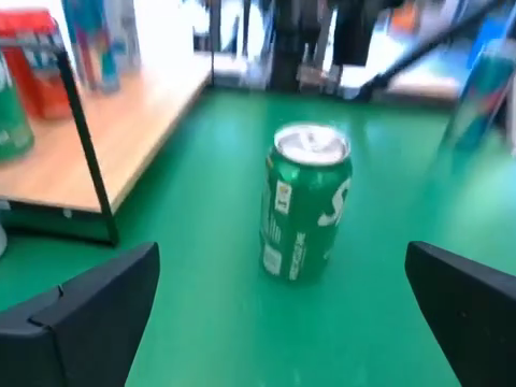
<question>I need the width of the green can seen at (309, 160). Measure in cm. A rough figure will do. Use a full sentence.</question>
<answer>The real width of the green can seen at (309, 160) is roughly 6 cm.</answer>
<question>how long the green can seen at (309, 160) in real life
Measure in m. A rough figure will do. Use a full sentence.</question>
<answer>In real life, the green can seen at (309, 160) is about 0.13 m long.</answer>
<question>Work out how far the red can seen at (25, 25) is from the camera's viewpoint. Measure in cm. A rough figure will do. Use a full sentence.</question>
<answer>From where the picture was taken, the red can seen at (25, 25) is about 35 cm away.</answer>
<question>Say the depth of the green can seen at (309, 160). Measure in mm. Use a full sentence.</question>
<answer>Seen from the camera, the green can seen at (309, 160) lies at a depth of 236 mm.</answer>
